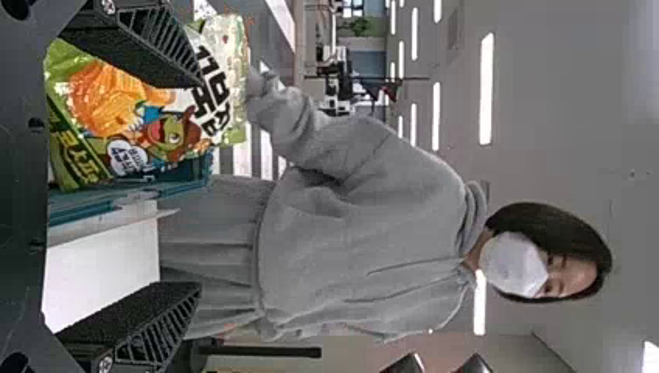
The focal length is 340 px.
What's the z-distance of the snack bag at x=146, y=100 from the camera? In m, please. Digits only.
0.35

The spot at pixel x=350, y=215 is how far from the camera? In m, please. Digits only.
0.66

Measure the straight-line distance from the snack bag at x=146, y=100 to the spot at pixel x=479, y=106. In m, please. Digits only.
4.48

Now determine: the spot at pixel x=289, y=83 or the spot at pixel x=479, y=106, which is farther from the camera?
spot at pixel x=289, y=83

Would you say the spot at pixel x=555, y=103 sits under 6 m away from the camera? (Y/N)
Y

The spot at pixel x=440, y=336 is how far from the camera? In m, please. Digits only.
2.93

